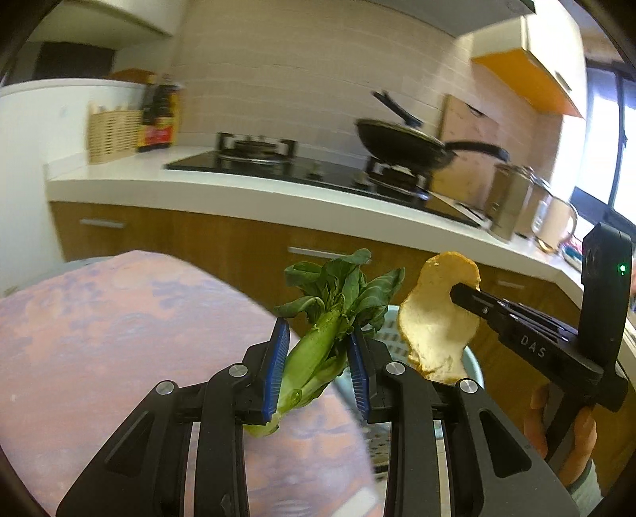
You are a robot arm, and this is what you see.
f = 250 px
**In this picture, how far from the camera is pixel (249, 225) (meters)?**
0.389 m

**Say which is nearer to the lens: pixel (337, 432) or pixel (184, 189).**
Pixel (337, 432)

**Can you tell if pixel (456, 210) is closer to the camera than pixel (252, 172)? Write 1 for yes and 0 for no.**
0

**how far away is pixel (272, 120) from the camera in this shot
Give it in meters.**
0.783 m

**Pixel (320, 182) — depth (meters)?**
0.437 m

